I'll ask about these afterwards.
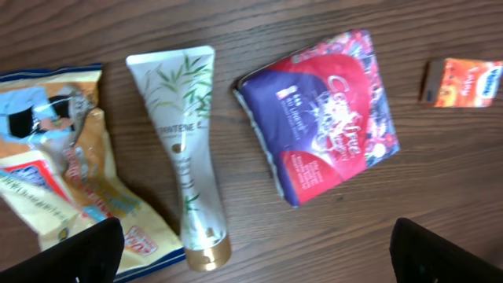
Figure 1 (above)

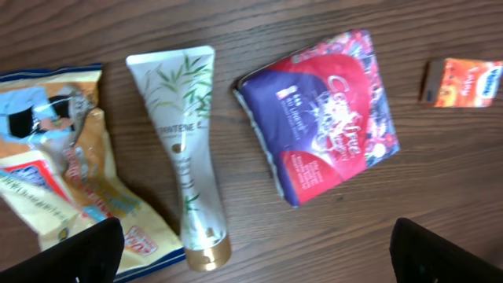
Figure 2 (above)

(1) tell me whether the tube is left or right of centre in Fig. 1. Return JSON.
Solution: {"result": "left"}
